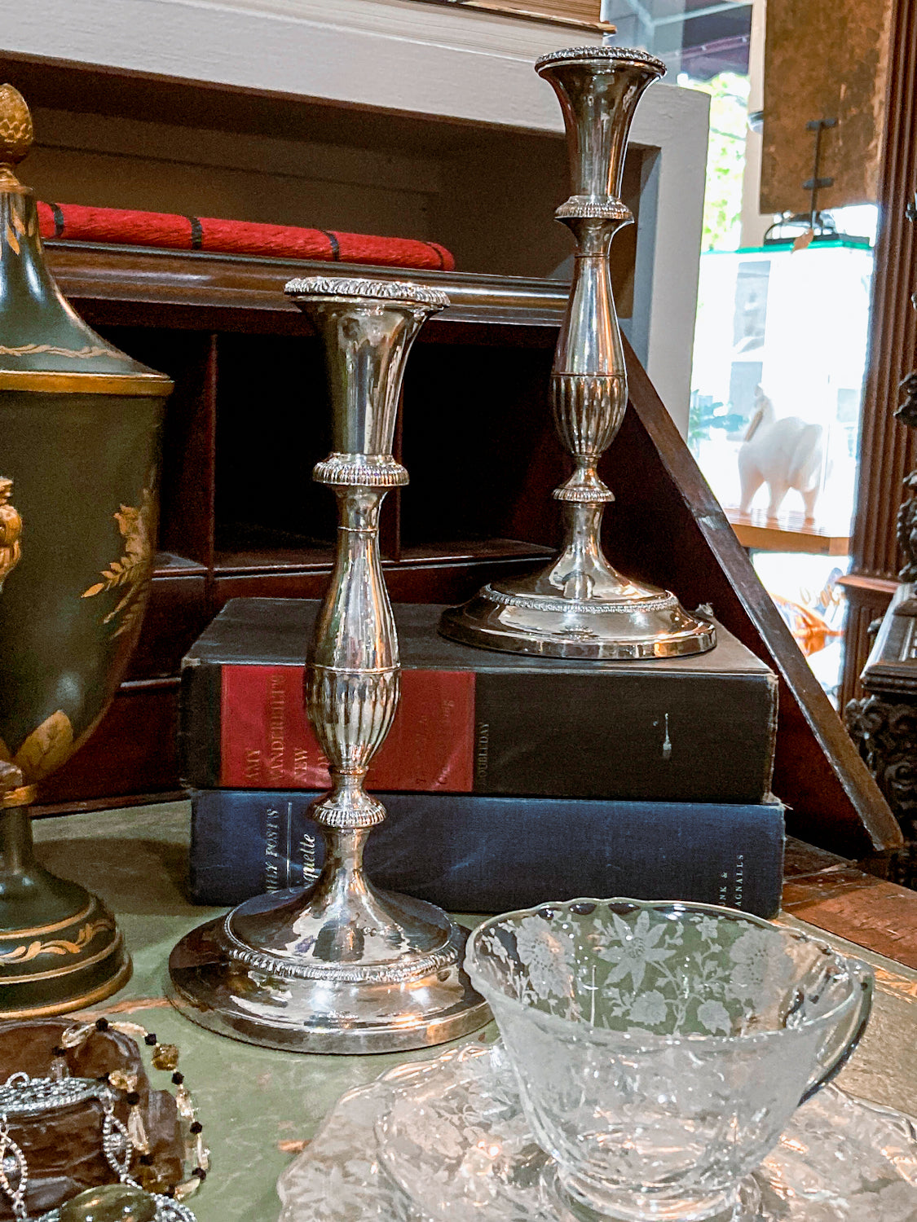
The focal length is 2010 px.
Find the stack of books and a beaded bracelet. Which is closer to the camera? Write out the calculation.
Stack of books: pixel (488, 770), depth: about 73.3 cm
Beaded bracelet: pixel (132, 1099), depth: about 56.7 cm
Compare the depths: 56.7 < 73.3
Closer to the camera: beaded bracelet
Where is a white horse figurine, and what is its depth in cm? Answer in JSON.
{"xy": [779, 459], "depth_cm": 222.8}
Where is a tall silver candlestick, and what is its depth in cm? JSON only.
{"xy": [352, 710], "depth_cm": 66.0}
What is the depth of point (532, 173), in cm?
104.6
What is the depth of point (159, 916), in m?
0.732
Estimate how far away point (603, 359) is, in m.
0.771
